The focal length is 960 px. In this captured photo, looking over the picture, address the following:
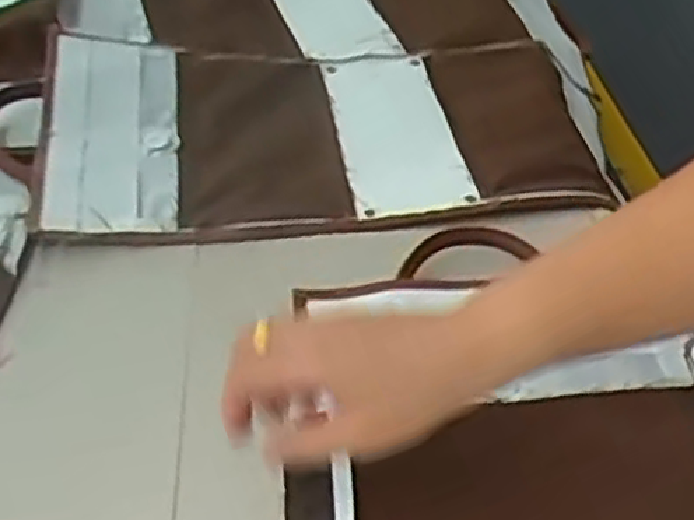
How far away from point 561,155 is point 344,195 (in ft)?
0.56

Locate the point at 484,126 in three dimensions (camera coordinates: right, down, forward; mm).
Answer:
(110, -107, 762)

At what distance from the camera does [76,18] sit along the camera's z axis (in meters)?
0.84

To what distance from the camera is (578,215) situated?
67.2 cm

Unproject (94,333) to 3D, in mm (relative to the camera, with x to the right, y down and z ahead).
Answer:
(-154, 45, 589)

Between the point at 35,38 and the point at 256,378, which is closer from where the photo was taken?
the point at 256,378

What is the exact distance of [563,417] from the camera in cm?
52.8

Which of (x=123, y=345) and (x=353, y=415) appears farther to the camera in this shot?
(x=123, y=345)

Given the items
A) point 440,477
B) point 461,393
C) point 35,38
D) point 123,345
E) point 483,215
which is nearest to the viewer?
point 461,393

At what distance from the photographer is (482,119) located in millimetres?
768

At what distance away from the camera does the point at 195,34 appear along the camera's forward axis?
95.5 cm

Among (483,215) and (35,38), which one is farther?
(35,38)

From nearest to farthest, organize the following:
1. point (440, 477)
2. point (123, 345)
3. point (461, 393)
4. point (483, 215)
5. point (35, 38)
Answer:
point (461, 393)
point (440, 477)
point (123, 345)
point (483, 215)
point (35, 38)

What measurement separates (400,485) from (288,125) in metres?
0.36

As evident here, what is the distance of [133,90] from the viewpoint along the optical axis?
0.75 meters

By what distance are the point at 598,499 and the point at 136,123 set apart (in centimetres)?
43.8

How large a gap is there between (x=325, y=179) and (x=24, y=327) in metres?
0.25

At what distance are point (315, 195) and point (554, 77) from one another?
262 millimetres

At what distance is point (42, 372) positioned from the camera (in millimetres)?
566

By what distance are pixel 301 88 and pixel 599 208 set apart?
268 millimetres

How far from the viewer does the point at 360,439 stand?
0.43 meters

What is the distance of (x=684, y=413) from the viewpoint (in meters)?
0.53

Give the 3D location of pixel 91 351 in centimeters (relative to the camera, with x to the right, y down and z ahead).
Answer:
(-15.4, 5.5, 58.3)
